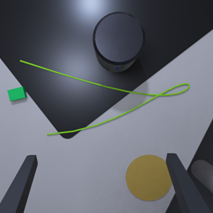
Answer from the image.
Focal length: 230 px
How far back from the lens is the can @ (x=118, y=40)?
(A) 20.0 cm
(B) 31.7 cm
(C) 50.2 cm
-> B
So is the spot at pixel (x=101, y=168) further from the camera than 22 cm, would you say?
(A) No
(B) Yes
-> B
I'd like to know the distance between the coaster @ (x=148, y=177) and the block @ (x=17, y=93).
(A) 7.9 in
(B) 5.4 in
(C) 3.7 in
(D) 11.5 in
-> D
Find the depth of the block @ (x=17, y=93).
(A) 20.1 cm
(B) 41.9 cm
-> B
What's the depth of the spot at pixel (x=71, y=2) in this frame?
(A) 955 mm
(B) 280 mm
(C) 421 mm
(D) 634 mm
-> C
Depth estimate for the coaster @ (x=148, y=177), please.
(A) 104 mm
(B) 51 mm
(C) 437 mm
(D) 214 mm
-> C
